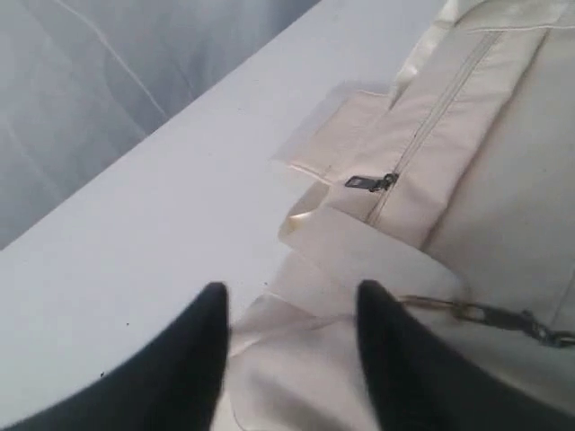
Taking 20 centimeters as the threshold, is the surface at (329, 66) beyond it from the camera?
[a] Yes
[b] No
[a]
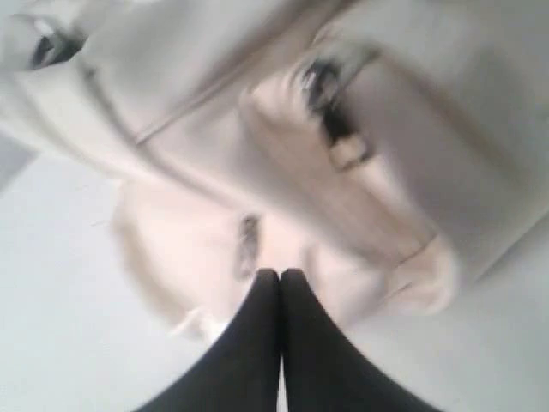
Taking 9 centimeters as the threshold, is the surface at (70, 144) beyond it from the camera?
[a] Yes
[b] No
[a]
